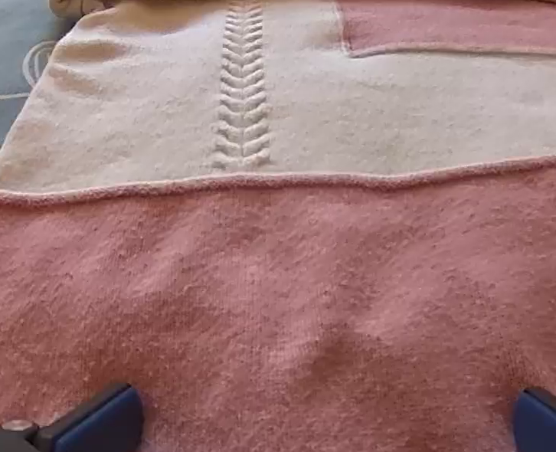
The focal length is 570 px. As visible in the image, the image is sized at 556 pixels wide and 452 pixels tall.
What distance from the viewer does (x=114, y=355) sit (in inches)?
5.97

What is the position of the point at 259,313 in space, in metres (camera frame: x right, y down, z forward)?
(-0.005, 0.025, 0.161)

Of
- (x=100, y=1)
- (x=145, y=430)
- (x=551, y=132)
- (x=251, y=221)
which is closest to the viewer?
(x=145, y=430)

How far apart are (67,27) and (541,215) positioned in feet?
0.89

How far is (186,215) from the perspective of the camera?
0.620ft

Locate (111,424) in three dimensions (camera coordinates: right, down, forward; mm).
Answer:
(-39, 45, 123)

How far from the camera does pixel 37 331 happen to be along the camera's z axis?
0.516 feet

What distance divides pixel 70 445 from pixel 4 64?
9.63 inches

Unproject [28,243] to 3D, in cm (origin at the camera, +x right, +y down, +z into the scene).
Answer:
(-8.5, 0.5, 18.1)

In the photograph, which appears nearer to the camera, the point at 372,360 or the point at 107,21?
the point at 372,360

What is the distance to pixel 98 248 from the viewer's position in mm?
179

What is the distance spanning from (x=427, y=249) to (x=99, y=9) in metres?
0.24

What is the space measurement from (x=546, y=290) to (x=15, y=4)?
36.8 cm

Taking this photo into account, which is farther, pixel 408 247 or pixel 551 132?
pixel 551 132

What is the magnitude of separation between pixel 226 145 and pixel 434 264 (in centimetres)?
9.0

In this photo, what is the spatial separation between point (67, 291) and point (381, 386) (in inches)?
3.83

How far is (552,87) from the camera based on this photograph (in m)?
0.25

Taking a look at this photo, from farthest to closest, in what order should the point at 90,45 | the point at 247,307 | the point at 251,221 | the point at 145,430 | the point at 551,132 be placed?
the point at 90,45
the point at 551,132
the point at 251,221
the point at 247,307
the point at 145,430

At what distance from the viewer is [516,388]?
0.14 m

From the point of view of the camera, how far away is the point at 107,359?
0.493 ft

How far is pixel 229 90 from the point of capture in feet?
0.80

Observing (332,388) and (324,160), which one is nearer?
(332,388)

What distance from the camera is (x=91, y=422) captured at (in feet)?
0.38
